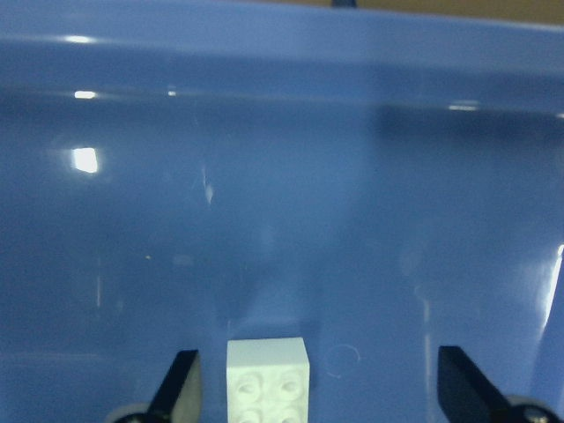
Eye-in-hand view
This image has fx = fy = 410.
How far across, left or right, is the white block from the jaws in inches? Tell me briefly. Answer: Best guess: 0.7 in left.
